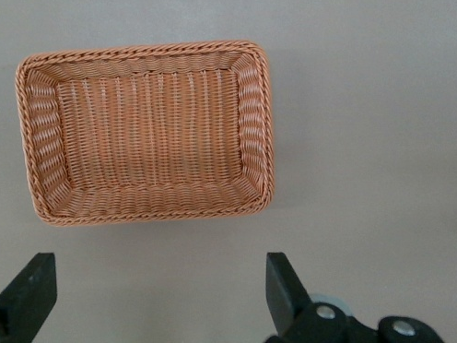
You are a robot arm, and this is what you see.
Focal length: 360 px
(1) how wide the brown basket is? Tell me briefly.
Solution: 0.241 m or so.
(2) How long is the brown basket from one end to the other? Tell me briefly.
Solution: 0.338 m, roughly.
